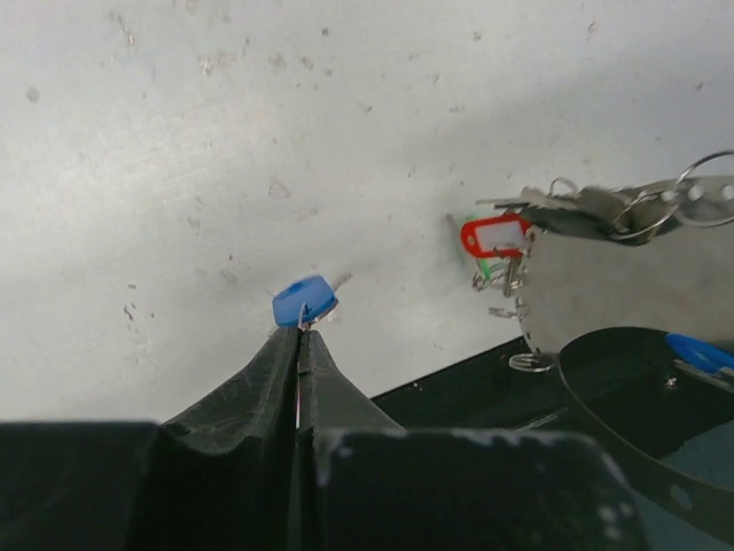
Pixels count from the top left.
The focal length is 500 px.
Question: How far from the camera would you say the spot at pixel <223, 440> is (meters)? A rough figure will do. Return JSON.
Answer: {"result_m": 0.07}

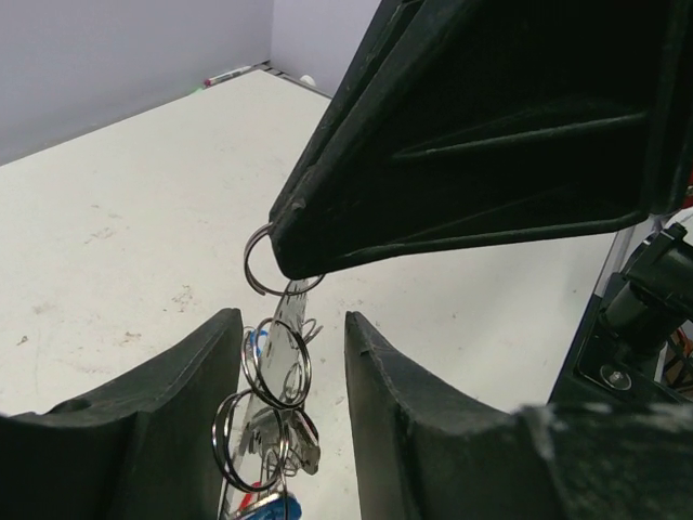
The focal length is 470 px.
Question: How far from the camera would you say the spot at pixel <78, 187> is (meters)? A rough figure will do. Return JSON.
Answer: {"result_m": 0.58}

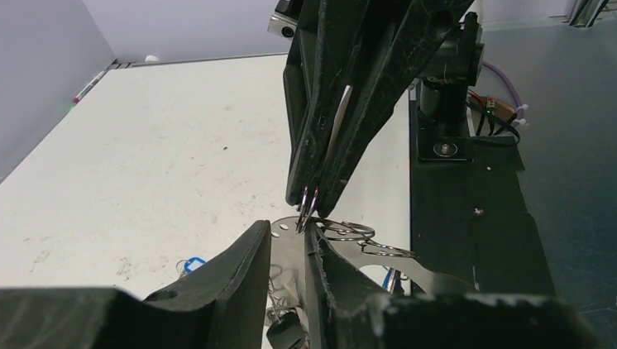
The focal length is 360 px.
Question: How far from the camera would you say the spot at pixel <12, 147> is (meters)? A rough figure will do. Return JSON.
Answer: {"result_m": 0.69}

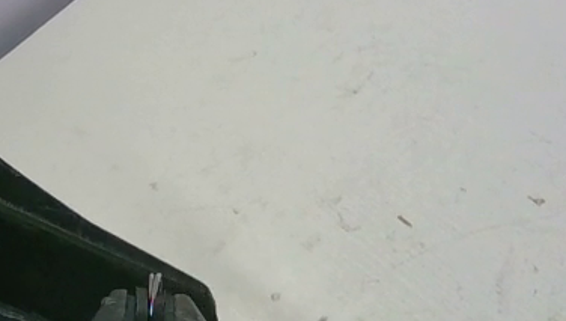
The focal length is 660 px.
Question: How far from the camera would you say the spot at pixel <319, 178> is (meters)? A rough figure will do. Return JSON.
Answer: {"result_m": 0.52}

